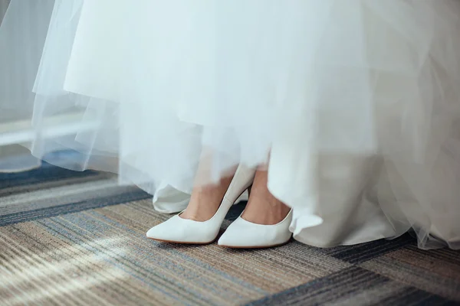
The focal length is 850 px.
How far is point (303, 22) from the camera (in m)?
1.282
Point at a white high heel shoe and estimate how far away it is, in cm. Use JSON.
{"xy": [205, 227], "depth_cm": 145.8}
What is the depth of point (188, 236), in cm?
144.5
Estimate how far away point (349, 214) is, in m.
1.413
